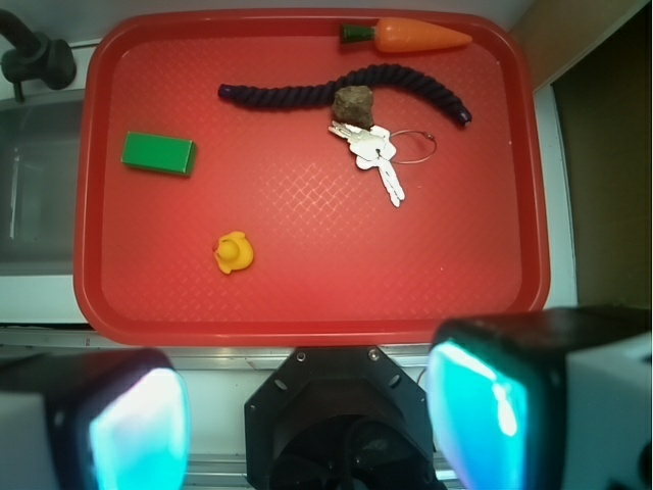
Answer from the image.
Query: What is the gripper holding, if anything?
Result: Nothing at all
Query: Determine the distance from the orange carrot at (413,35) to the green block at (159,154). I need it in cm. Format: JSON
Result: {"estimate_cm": 25}
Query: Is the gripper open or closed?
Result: The gripper is open.
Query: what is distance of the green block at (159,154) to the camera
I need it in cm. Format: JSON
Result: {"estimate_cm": 28}
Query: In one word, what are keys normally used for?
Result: Unlocking
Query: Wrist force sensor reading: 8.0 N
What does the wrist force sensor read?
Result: 8.0 N
